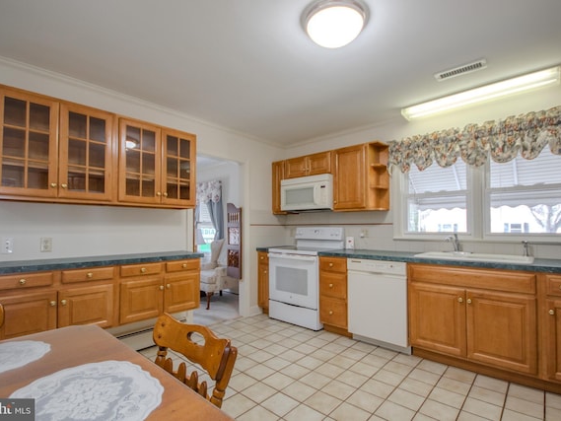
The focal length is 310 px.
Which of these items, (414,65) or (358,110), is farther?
(358,110)

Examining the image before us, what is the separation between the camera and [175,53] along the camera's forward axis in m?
2.29

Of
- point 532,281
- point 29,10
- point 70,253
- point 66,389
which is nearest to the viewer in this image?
point 66,389

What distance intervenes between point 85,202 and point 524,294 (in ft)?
11.6

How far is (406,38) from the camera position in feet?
6.87

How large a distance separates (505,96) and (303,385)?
3.07m

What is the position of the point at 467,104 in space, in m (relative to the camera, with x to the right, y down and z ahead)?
(1.80, -1.02, 2.92)

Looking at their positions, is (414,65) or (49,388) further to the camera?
(414,65)

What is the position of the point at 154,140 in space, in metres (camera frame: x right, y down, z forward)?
(-1.23, -0.68, 2.98)

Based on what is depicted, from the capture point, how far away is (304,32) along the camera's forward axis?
2.03 m

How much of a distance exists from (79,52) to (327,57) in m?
1.85

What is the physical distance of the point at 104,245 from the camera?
289 centimetres

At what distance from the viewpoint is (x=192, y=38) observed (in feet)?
6.93

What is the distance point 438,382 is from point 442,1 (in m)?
2.65

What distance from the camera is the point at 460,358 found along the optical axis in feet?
8.48

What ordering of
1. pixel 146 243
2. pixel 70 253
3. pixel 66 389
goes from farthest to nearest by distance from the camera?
pixel 146 243, pixel 70 253, pixel 66 389

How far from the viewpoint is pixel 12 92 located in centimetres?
222

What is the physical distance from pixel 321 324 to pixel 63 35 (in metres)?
3.55

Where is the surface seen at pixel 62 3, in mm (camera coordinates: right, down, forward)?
(-1260, -1198, 1771)

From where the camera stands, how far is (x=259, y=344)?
3147 mm

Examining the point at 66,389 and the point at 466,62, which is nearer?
the point at 66,389

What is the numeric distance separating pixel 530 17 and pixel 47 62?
11.2 ft

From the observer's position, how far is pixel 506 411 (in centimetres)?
200
